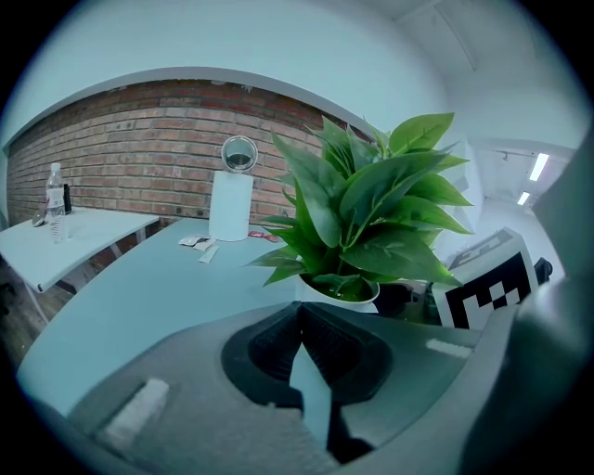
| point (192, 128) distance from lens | 17.4 inches |
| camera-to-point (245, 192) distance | 16.3 inches |
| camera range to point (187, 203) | 21.2 inches |
